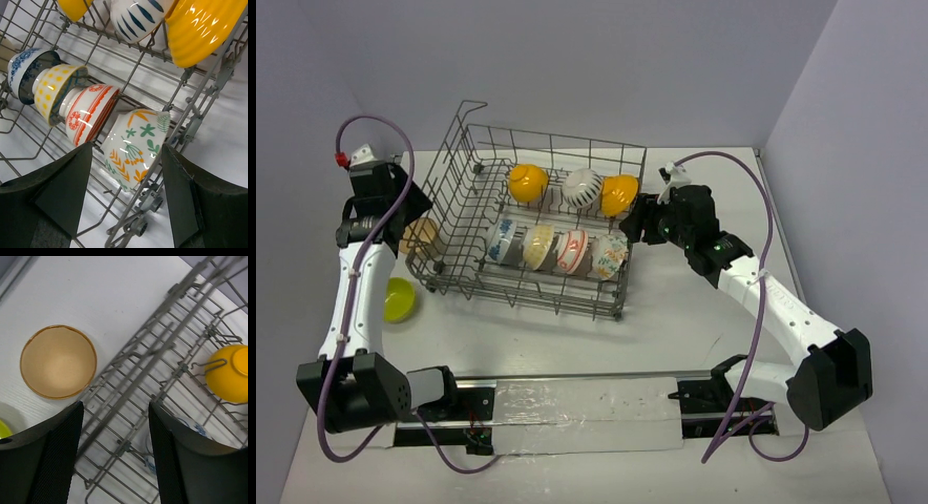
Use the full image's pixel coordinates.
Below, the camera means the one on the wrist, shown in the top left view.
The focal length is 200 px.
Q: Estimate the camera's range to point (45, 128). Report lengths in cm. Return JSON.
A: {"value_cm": 46.1}
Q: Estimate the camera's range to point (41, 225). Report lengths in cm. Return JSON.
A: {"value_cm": 7.3}
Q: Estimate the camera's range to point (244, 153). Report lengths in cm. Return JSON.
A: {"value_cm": 25.8}
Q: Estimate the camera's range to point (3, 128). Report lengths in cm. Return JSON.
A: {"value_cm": 54.1}
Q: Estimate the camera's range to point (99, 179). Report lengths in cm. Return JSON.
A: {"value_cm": 37.7}
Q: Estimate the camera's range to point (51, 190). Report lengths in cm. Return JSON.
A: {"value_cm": 8.0}
